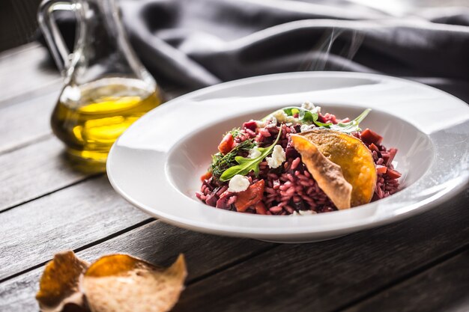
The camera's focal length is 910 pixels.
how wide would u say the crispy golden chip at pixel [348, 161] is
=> 56 mm
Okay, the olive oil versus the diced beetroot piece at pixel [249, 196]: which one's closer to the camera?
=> the diced beetroot piece
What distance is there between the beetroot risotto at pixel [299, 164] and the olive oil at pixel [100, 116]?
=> 230 mm
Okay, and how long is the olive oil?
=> 90 mm
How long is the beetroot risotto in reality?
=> 137 mm
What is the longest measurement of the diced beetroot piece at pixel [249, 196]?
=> 28 mm
